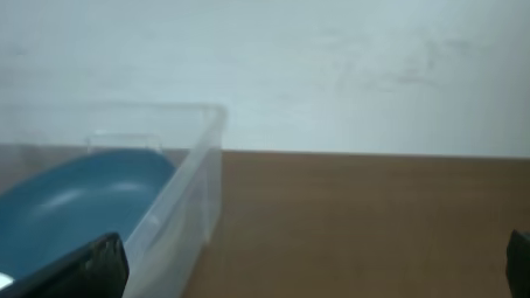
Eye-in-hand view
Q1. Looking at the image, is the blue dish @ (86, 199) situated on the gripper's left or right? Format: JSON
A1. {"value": "left"}

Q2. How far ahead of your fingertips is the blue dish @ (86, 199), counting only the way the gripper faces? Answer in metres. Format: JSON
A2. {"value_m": 0.276}

